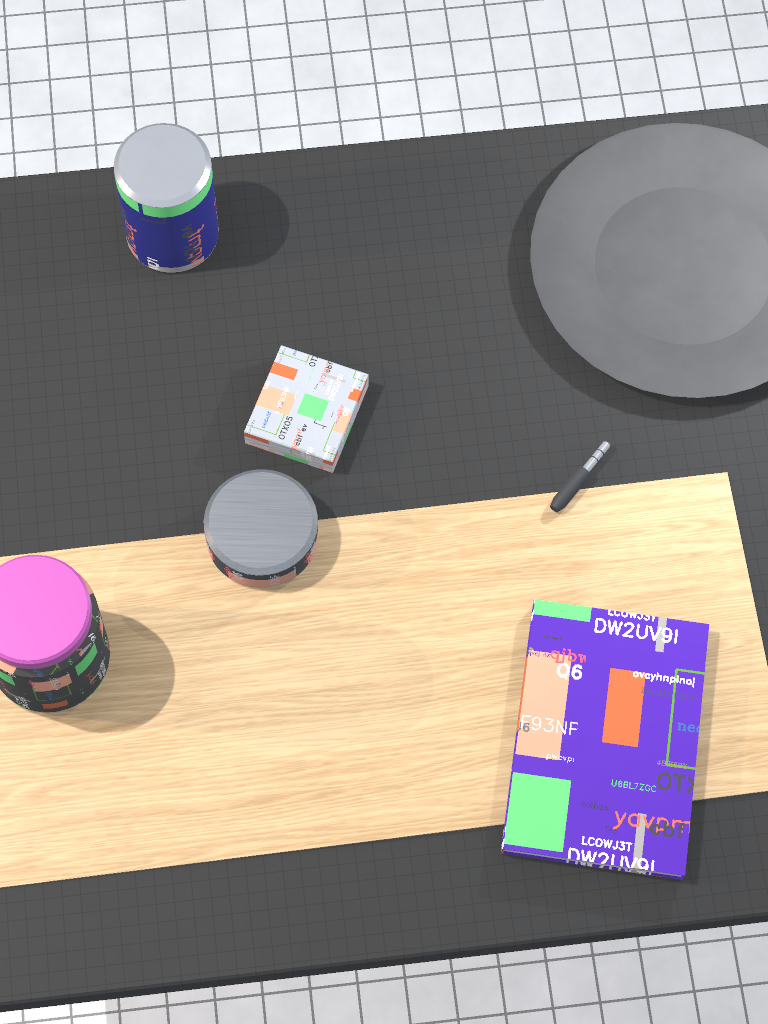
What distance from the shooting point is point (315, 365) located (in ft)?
5.69

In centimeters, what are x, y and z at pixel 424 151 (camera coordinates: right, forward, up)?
(3.3, 183.6, 29.4)

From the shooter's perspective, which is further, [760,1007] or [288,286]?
[760,1007]

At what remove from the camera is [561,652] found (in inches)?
65.17

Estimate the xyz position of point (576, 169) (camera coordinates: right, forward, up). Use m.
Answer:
(0.155, 1.812, 0.276)

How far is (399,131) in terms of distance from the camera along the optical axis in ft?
8.33

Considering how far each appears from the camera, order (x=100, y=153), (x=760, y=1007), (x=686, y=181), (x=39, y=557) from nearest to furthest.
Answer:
(x=39, y=557) < (x=686, y=181) < (x=760, y=1007) < (x=100, y=153)

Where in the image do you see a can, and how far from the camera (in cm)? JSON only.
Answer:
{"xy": [167, 197], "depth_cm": 169.0}

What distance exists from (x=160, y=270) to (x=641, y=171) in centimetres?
39.7

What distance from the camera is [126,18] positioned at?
2.59 m

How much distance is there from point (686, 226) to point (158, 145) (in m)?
0.43

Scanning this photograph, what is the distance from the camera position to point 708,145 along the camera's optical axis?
182.5cm

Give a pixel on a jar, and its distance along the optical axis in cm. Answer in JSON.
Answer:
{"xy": [49, 635], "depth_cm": 155.6}

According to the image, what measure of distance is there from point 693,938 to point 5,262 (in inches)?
37.44

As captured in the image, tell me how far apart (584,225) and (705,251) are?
9.9 centimetres

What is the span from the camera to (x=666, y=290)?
1.78 meters

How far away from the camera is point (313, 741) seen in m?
1.64

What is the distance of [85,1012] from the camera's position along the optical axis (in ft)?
7.08

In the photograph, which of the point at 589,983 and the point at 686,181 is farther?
the point at 589,983
